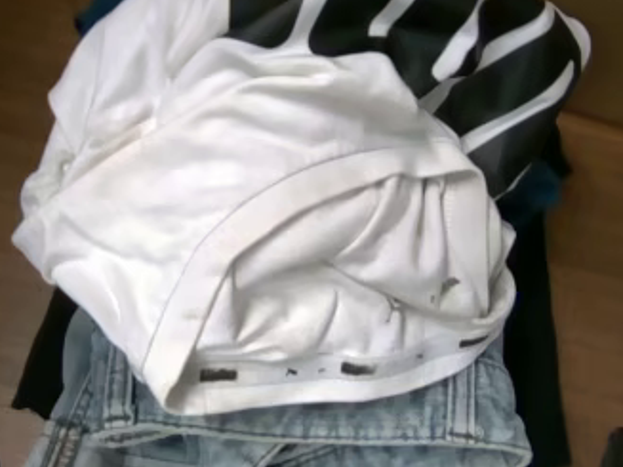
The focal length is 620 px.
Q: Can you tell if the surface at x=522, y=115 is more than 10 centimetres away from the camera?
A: yes
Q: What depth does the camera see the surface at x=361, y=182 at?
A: 23.4 centimetres
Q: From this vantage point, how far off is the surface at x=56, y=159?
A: 26.6 centimetres
